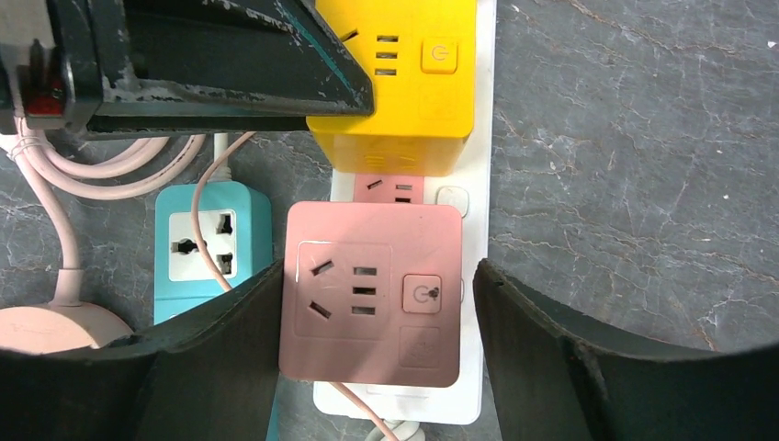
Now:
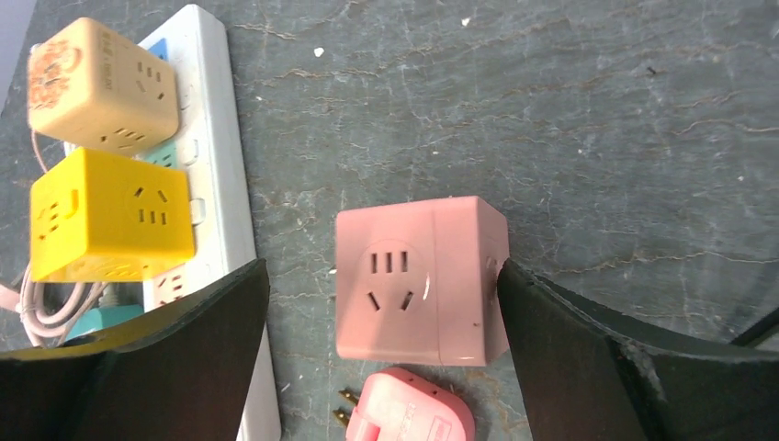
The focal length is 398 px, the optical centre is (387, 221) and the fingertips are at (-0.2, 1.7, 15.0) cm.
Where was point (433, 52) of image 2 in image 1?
[734, 57]
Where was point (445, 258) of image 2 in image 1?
out of view
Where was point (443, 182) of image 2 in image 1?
[721, 181]
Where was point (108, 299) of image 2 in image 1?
[223, 173]
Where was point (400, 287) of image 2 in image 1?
out of view
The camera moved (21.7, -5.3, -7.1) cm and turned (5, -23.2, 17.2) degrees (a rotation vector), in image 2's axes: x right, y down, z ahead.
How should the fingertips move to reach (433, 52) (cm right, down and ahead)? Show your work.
Match in image 1: (734, 57)
Lens distortion: small
With the camera's turn undone = (734, 57) rotated by (-5, 23.2, -17.2) degrees = (1033, -168)
Shift in x = 1033 - 433 = 600 px
Pixels from centre = 1033 - 387 = 646 px
Depth = (focal length * move right - pixels from centre * move ahead) / shift = (398 * 21.7 - 646 * (-7.1)) / 600 = (8636.6 - (-4586.6)) / 600 = 13223.2 / 600 = 22.0 cm
Right of the camera = (x - centre x) * depth / focal length = (433 - 387) * 22.0 / 398 = 2.5 cm
Down from the camera = (y - centre y) * depth / focal length = (52 - 221) * 22.0 / 398 = -9.3 cm
Offset = (right, down, depth) - fingertips = (2.5, -9.3, 22.0) - (-0.2, 1.7, 15.0) = (2.7, -11.0, 7.0) cm
Would the fingertips close on that exact spot? no
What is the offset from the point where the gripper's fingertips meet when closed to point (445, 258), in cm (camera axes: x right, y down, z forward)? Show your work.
Match in image 1: out of view, so can't triangulate
Estimated depth ~ 13.9 cm
Right of the camera = (x - centre x) * depth / focal length = (445 - 387) * 13.9 / 398 = 2.0 cm
Down from the camera = (y - centre y) * depth / focal length = (258 - 221) * 13.9 / 398 = 1.3 cm
Offset = (right, down, depth) - fingertips = (2.0, 1.3, 13.9) - (-0.2, 1.7, 15.0) = (2.2, -0.4, -1.1) cm
Would the fingertips close on that exact spot? maybe
